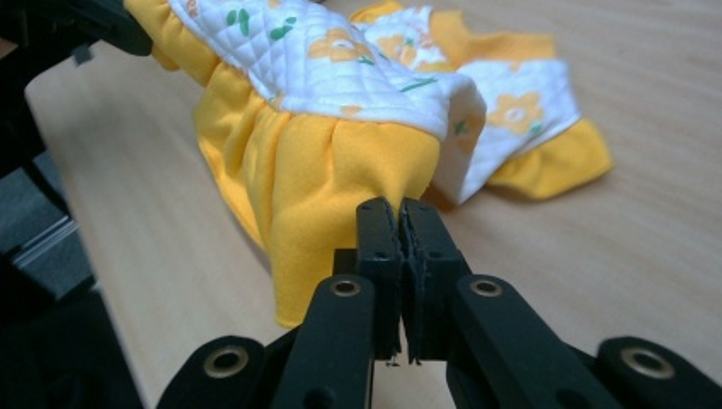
**Question:** depth of the point at (472, 171)
Answer in centimeters. A rough figure will do.
**Answer:** 19

**Question:** Given the point at (579, 273) and the point at (375, 188), return the one closer to the camera.
**Answer:** point at (375, 188)

**Question:** Which is the far one, the point at (152, 152) or the point at (60, 229)?
**Answer:** point at (60, 229)

**Question:** Where along the depth axis is the point at (486, 300), counting from the camera? Answer in centimeters. A rough figure will do.
**Answer:** 6

**Question:** Tell me the distance between the camera and the point at (450, 188). Answer in centimeters. A rough figure will do.
**Answer:** 19

